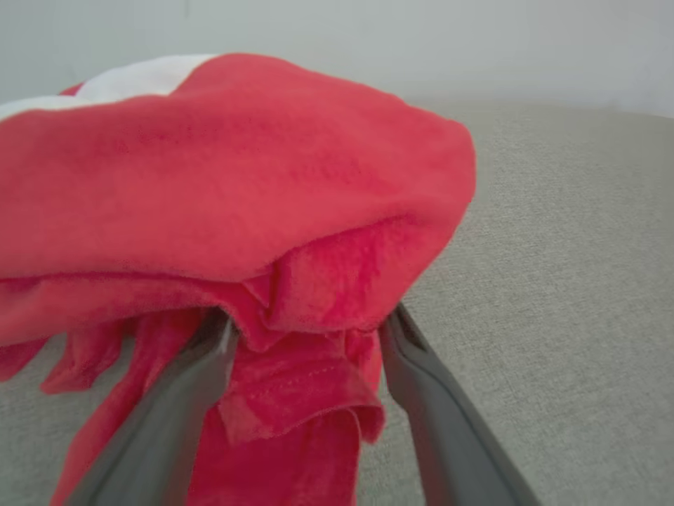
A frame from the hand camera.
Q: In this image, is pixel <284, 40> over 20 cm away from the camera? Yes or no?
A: Yes.
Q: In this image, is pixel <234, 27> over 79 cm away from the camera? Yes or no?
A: No.
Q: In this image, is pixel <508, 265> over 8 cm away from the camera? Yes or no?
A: Yes.
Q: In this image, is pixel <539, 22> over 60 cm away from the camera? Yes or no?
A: No.
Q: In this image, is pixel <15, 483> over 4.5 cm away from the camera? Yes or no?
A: Yes.
